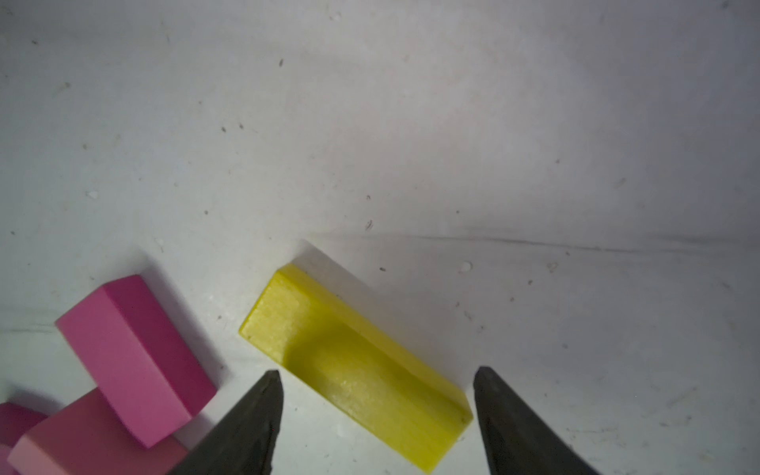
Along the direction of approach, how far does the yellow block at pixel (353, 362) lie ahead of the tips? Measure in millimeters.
6
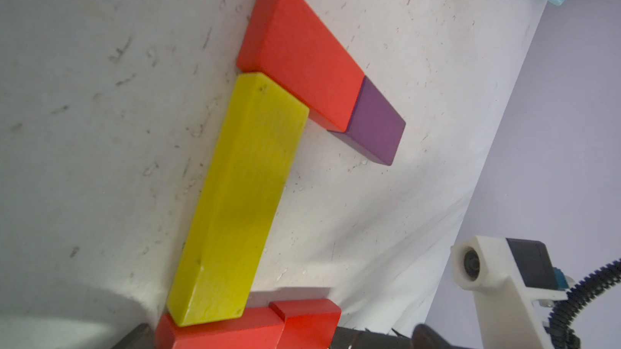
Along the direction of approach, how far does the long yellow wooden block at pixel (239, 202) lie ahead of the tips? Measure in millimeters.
22
